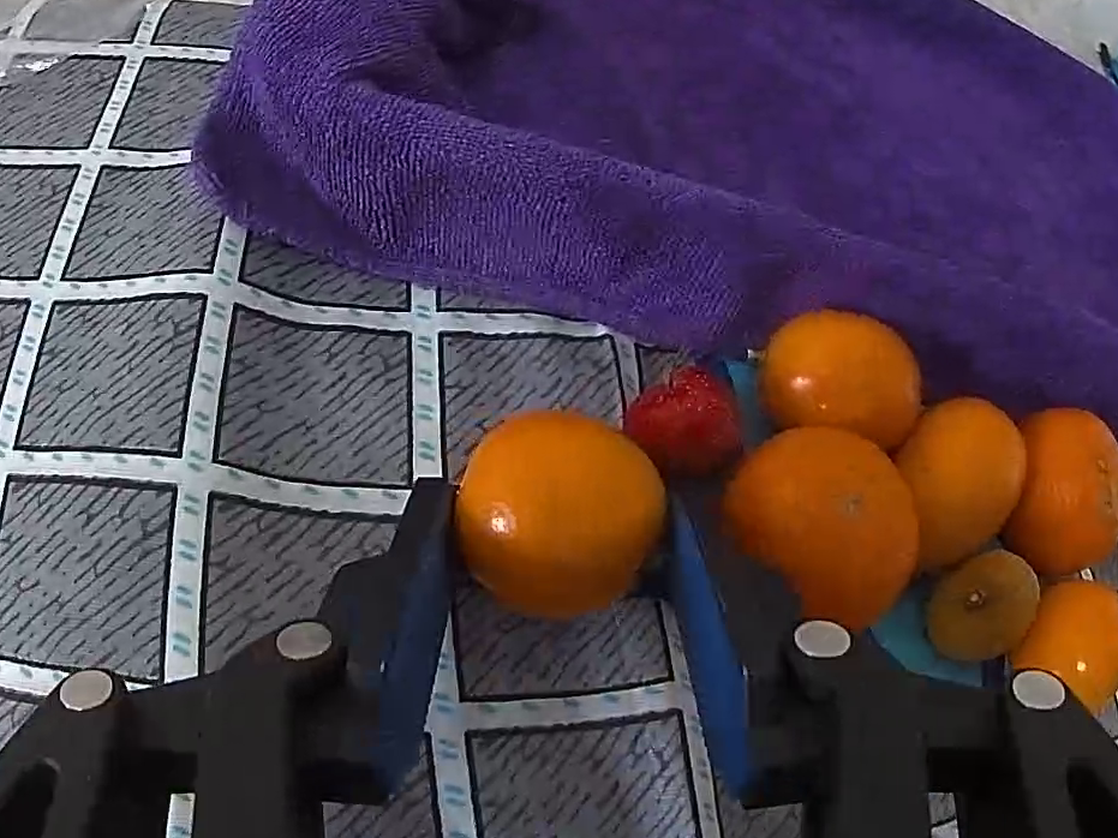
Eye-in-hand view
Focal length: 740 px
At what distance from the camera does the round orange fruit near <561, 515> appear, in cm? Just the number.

10.7

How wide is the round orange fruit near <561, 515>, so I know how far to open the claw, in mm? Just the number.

32

